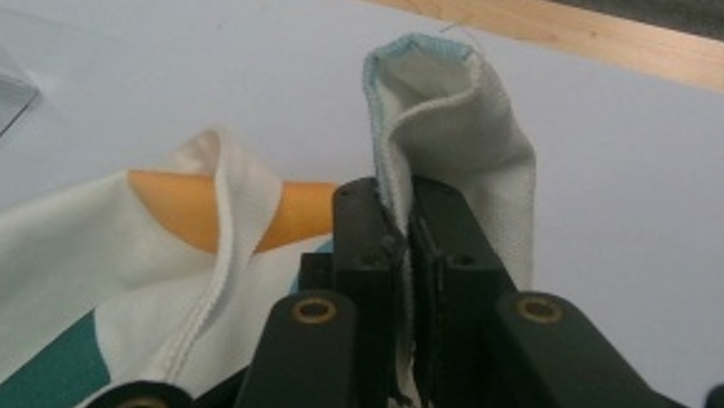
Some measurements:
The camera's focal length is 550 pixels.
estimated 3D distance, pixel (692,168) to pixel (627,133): 0.034 m
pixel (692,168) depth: 0.264 m
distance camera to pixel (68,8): 0.378 m
